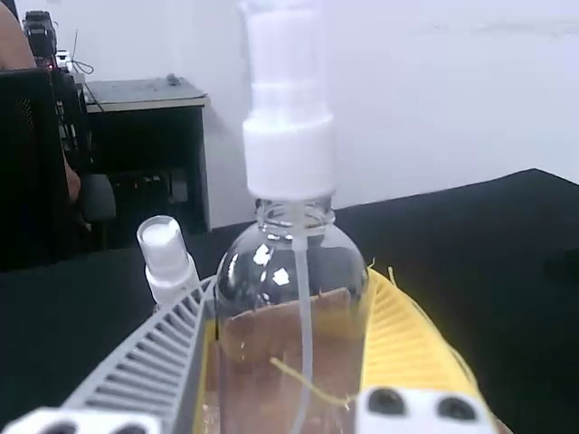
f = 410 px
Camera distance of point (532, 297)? ~41.9 cm
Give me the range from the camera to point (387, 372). ~9.0 cm
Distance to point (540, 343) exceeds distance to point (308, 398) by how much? ~24.8 cm
